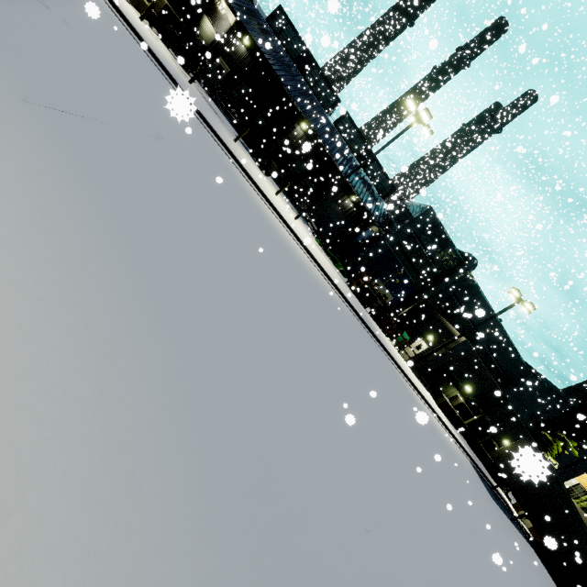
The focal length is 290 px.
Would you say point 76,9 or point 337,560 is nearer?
point 337,560

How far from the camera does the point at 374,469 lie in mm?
5676

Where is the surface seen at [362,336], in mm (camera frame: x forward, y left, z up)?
(15281, -3605, -2221)

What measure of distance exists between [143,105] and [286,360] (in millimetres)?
7634

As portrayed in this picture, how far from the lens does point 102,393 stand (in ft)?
7.19

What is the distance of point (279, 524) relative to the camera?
2848 mm

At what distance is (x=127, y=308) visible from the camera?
2912mm

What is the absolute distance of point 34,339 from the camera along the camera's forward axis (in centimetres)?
202

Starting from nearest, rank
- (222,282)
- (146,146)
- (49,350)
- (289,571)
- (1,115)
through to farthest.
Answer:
(49,350), (289,571), (1,115), (222,282), (146,146)

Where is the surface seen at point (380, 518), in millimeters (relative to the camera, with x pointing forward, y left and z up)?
(4629, -1367, -3551)

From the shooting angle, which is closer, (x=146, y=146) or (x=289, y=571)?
(x=289, y=571)

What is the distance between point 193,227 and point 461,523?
11128 millimetres

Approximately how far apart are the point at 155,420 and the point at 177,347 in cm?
88

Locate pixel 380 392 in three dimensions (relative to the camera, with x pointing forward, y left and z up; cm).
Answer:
(1045, -308, -351)

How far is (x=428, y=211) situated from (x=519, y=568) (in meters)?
24.6

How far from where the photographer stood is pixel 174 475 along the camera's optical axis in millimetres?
2275

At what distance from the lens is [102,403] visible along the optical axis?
7.06 feet

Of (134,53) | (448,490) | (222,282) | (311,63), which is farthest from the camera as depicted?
(311,63)

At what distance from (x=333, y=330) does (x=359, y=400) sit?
9.61 feet

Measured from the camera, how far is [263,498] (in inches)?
113

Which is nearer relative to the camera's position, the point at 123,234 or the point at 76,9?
the point at 123,234

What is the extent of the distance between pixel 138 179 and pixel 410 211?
1194 inches

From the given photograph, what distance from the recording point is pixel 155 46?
14.8m
